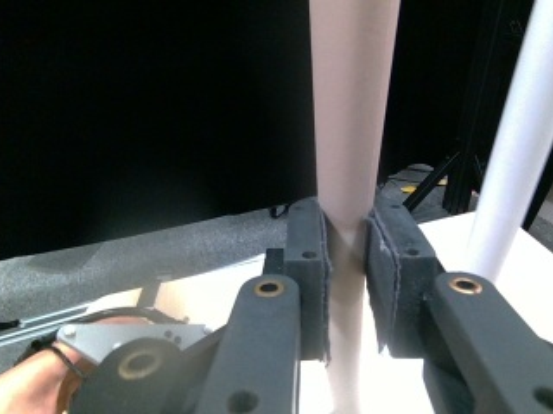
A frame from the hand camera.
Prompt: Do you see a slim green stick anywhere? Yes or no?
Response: No

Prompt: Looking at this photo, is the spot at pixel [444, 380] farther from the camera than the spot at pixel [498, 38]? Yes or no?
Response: No

